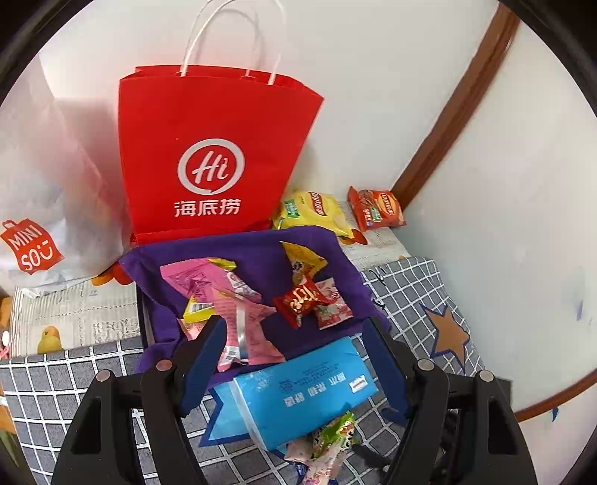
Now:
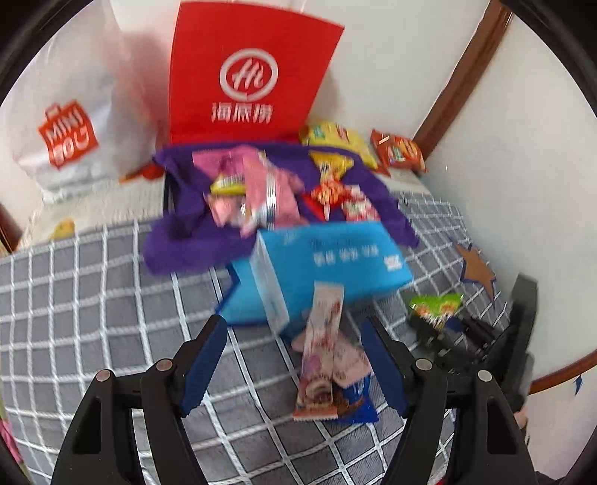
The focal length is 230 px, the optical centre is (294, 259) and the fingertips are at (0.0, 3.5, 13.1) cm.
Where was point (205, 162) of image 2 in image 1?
[174, 280]
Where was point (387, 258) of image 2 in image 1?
[353, 382]
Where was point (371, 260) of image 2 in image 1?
[337, 386]
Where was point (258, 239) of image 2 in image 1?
[234, 382]
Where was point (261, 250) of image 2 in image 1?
[239, 393]
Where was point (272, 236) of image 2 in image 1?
[247, 382]
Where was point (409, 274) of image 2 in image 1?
[374, 388]
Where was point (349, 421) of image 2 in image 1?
out of view
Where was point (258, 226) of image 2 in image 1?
[233, 363]
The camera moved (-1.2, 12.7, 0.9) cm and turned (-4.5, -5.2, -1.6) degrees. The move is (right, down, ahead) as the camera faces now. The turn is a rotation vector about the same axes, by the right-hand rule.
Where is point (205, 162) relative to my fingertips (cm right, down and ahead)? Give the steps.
Same point in image 1: (174, 280)
Lens distortion: too large to triangulate
Estimated depth ~ 26.5 cm
Right of the camera ~ -11.7 cm
Down from the camera ~ -12.7 cm
From the fingertips = (right, down, depth) - fingertips = (-11.7, -12.7, 26.5) - (0.0, 3.5, 13.1) = (-11.7, -16.2, 13.4) cm
Between the fingers? no
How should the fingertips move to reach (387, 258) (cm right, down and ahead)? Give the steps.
Same point in image 1: (353, 382)
Lens distortion: too large to triangulate
Estimated depth ~ 23.0 cm
Right of the camera ~ 9.9 cm
Down from the camera ~ -0.1 cm
From the fingertips = (right, down, depth) - fingertips = (9.9, -0.1, 23.0) - (0.0, 3.5, 13.1) = (9.9, -3.6, 9.9) cm
Between the fingers? no
